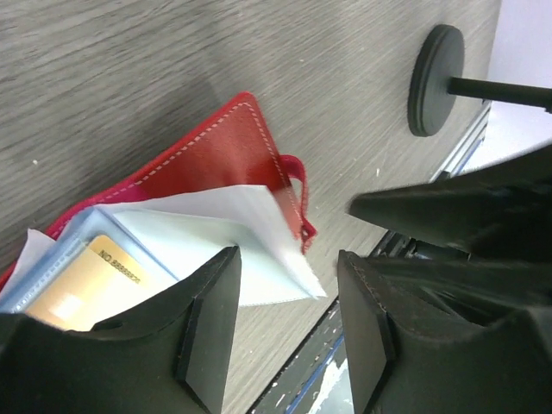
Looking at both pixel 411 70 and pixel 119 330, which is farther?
pixel 411 70

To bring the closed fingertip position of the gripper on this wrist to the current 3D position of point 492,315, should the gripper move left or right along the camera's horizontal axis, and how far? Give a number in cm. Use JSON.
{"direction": "right", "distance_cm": 8.4}

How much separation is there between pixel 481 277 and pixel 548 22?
22.10 inches

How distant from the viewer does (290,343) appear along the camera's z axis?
31.9cm

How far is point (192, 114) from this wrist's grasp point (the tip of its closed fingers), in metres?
0.07

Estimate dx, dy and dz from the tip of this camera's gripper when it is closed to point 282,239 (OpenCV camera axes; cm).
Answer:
(-0.1, -0.5, 0.6)

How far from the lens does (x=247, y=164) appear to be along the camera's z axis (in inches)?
6.50

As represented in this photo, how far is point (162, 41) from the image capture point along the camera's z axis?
147 millimetres

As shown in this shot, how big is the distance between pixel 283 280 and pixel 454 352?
12.5cm

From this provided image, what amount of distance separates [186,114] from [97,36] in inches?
1.83

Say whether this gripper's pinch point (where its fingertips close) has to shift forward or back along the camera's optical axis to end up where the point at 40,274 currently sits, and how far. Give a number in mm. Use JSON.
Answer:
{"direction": "back", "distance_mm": 21}

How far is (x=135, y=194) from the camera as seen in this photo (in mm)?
140

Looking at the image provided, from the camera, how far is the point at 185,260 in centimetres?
16.4

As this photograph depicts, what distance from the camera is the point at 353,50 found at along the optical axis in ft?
0.83

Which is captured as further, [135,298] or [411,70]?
[411,70]

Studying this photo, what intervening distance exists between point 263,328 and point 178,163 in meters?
0.17

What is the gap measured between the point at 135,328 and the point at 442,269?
121 millimetres

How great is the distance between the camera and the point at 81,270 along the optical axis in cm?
13.6

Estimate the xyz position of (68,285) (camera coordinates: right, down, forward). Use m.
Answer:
(-0.073, 0.028, 0.134)

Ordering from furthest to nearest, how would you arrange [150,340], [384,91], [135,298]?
[384,91], [135,298], [150,340]

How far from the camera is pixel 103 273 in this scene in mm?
144

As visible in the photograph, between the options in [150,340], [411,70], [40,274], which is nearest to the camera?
[150,340]

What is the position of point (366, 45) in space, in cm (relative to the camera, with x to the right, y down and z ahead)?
(6.4, -11.5, 26.1)

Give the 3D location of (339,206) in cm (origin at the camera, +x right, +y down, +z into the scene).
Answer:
(5.3, 0.0, 30.8)

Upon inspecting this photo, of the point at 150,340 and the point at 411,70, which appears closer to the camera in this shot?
the point at 150,340

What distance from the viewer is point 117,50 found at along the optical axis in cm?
13.6

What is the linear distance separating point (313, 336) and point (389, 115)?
0.710 feet
